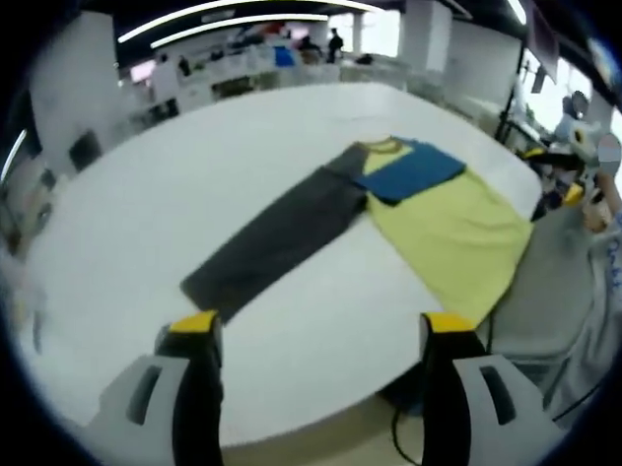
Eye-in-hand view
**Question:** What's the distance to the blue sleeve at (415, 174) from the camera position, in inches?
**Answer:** 15.2in or so.

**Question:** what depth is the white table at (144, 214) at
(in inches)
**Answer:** Its depth is about 13.0in.

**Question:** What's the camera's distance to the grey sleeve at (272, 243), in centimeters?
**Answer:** 28.4cm.

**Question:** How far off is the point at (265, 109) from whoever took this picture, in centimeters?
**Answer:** About 66.4cm.

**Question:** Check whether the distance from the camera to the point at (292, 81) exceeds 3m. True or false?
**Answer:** false

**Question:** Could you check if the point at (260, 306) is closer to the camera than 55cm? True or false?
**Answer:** true

